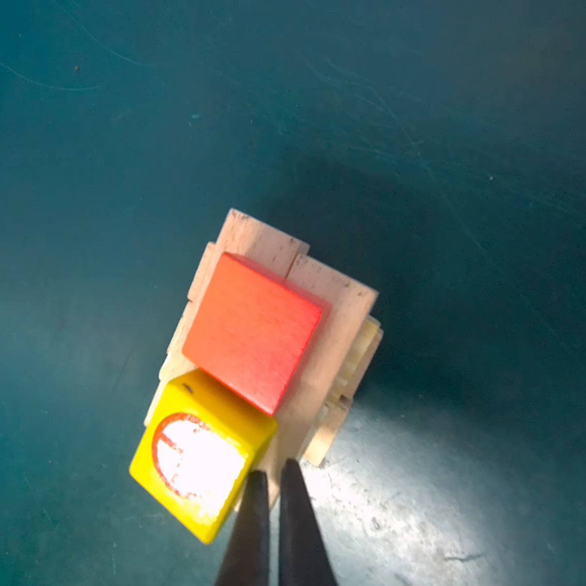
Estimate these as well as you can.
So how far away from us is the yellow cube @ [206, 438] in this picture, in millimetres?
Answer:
about 87 mm
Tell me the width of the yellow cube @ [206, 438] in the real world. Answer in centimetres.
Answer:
about 2.8 cm
